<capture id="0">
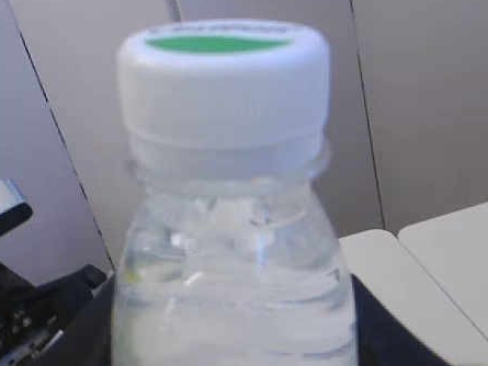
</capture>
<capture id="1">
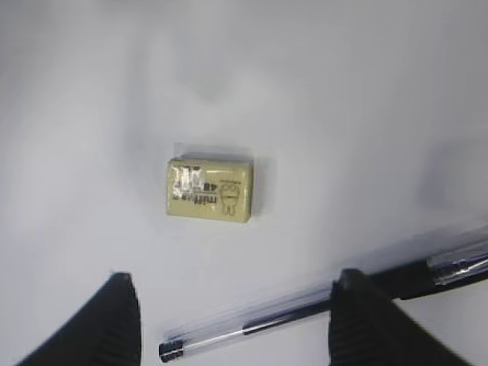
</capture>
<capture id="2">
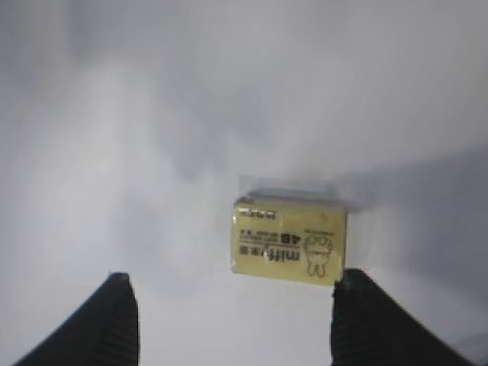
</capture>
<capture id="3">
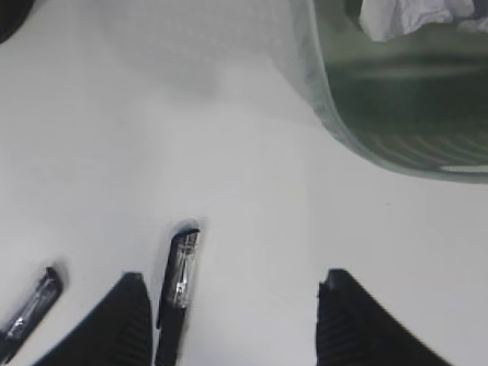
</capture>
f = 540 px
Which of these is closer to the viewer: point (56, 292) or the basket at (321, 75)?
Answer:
The basket at (321, 75).
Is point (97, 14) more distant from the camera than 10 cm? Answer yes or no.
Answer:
Yes.
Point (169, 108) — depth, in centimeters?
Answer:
25.8 cm.
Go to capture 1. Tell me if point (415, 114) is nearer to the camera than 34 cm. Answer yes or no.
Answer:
Yes.
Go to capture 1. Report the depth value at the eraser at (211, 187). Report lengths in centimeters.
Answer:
20.7 cm.
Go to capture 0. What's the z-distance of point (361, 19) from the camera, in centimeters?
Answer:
102.0 cm.
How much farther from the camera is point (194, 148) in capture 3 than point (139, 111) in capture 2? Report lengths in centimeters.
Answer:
9.6 cm.
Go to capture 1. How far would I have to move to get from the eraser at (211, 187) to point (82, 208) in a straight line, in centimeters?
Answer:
6.3 cm.
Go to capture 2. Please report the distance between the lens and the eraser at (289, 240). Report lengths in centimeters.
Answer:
13.5 cm.
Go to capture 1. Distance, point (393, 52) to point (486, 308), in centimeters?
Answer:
10.2 cm.
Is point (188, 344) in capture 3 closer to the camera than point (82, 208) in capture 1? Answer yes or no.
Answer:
No.
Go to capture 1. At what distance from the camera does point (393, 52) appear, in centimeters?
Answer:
19.8 cm.
